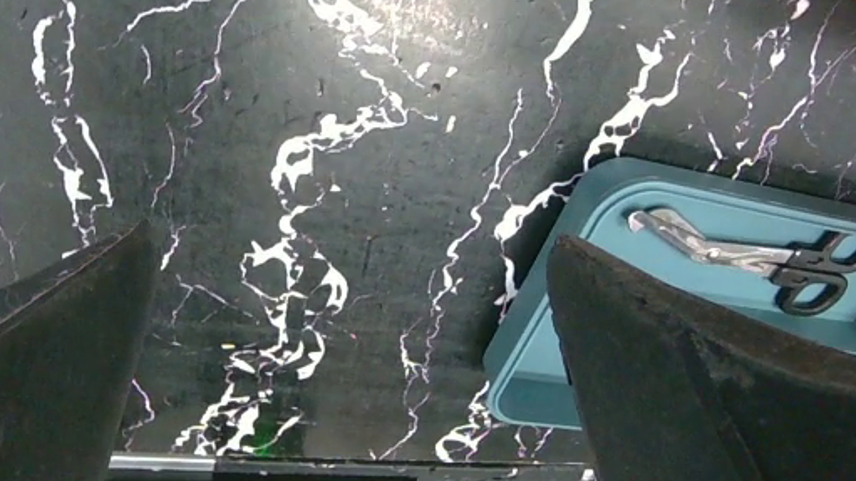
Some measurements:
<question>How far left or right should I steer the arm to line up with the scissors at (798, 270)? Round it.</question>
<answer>The arm's lateral step to align the jaws with the scissors at (798, 270) is 0.23 meters to the right.</answer>
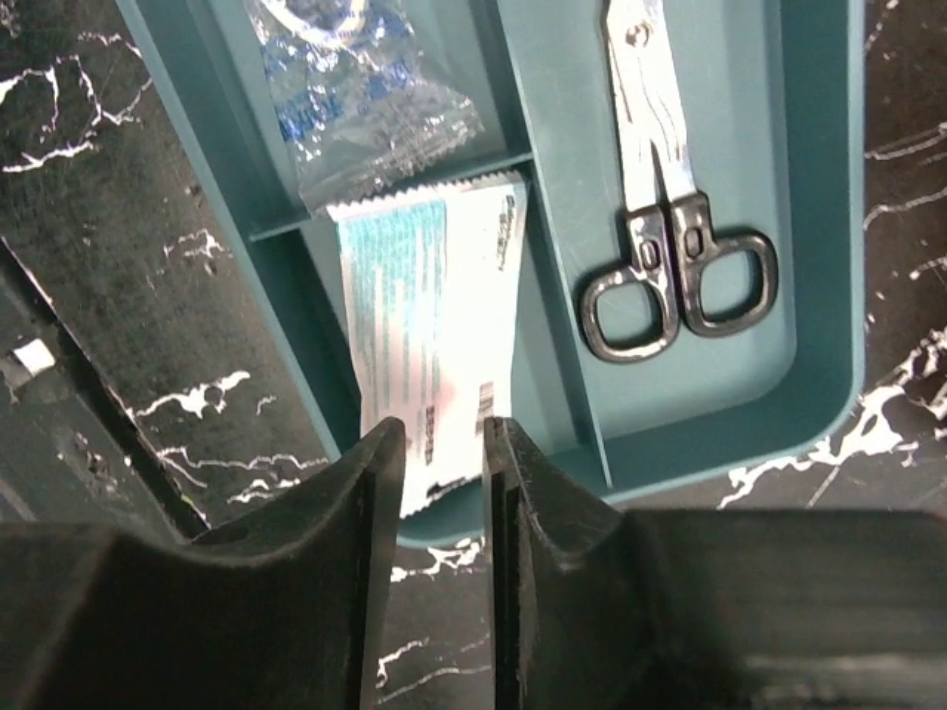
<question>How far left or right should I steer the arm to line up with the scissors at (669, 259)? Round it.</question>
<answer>The arm's lateral step to align the jaws with the scissors at (669, 259) is 0.07 meters to the right.</answer>
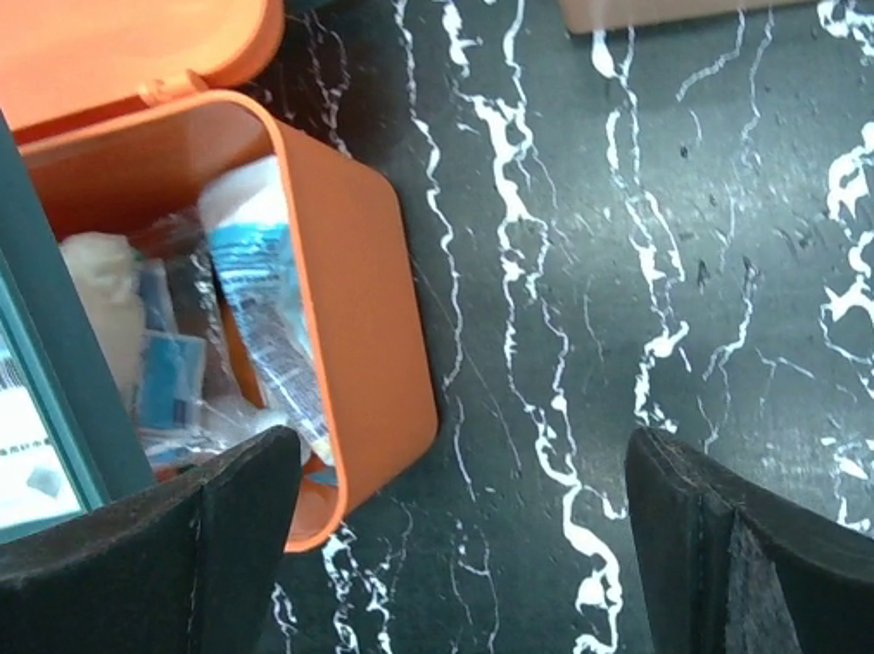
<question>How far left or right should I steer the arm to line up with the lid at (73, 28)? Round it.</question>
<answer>The arm's lateral step to align the jaws with the lid at (73, 28) is 0.16 meters to the left.</answer>
